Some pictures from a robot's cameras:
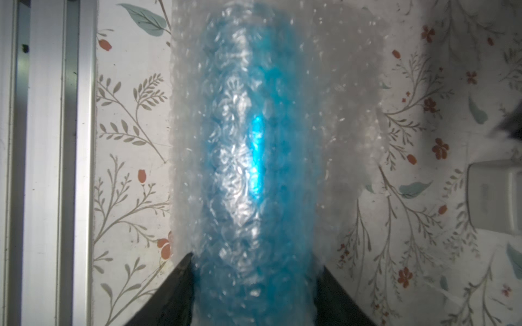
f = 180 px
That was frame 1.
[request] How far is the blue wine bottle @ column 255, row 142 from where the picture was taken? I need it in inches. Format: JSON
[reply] {"answer_in": 2.7}
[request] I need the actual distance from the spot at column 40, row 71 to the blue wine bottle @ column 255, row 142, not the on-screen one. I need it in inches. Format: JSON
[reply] {"answer_in": 6.2}
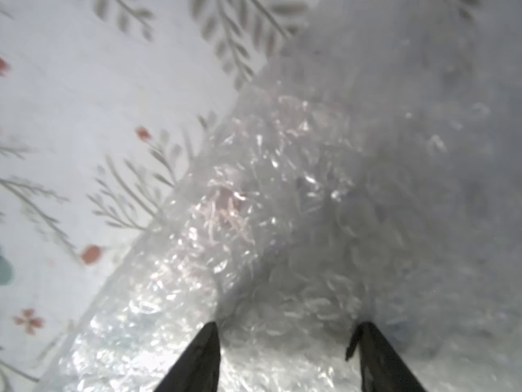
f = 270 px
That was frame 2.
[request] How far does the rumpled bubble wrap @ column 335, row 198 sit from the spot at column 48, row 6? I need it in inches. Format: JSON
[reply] {"answer_in": 3.8}
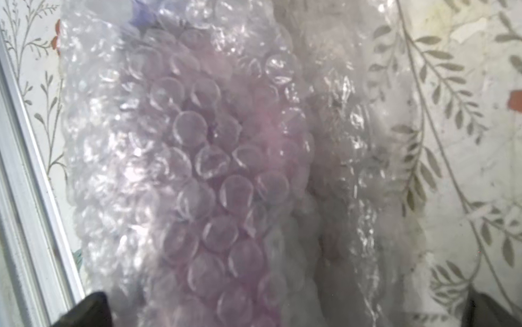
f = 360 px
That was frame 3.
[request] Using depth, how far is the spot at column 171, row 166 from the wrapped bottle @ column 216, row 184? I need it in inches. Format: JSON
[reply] {"answer_in": 0.5}
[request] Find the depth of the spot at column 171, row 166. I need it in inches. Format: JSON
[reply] {"answer_in": 3.9}
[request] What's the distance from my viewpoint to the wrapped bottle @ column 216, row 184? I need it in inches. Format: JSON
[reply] {"answer_in": 3.9}
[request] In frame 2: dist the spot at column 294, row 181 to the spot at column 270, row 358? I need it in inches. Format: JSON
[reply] {"answer_in": 2.3}
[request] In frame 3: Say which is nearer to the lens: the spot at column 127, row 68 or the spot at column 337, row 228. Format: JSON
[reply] {"answer": "spot at column 127, row 68"}
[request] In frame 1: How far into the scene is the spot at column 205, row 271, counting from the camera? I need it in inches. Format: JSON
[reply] {"answer_in": 2.8}
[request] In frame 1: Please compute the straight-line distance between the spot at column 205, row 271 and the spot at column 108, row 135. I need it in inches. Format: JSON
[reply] {"answer_in": 4.3}
